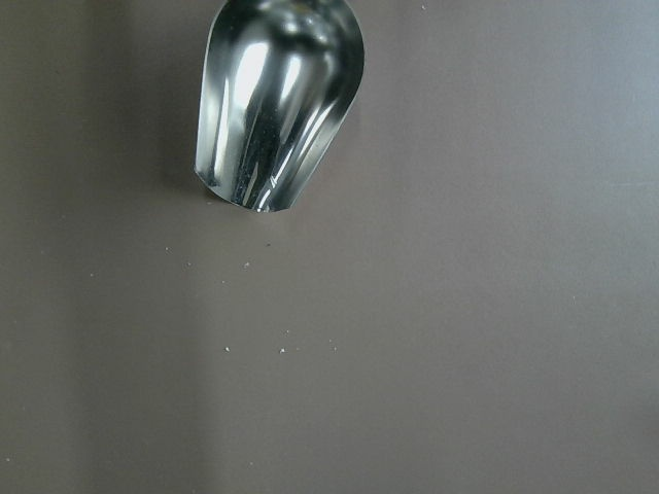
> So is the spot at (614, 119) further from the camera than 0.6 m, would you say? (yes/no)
no
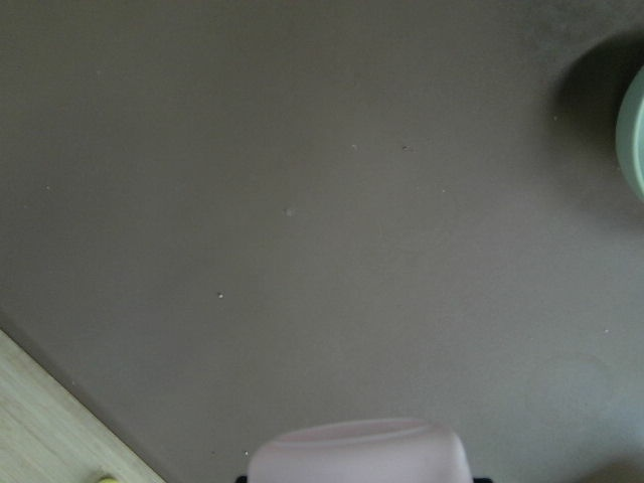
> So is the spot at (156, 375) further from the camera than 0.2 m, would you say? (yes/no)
yes
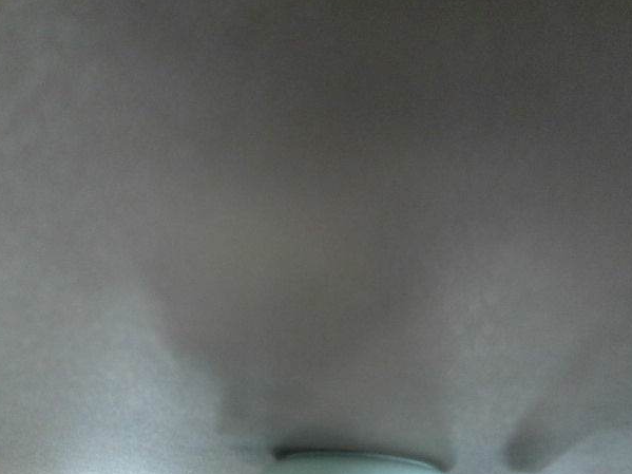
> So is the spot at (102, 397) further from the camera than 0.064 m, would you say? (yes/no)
yes
